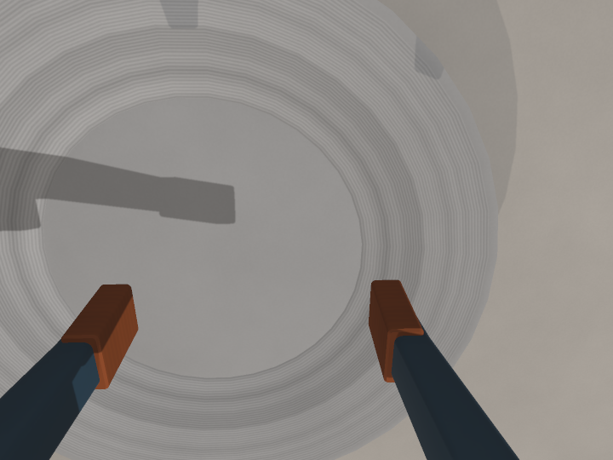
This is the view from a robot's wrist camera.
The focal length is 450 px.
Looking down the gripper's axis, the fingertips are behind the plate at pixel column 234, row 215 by 0.055 m.
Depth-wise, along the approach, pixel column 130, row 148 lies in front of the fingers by 0.054 m.
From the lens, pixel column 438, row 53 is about 0.150 m away.
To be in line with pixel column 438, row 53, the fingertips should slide 0.060 m to the right.
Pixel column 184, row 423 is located 0.111 m from the end effector's fingertips.
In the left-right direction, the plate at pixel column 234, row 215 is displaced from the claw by 0.011 m to the left.
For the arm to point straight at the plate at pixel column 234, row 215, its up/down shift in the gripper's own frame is 0.004 m up.
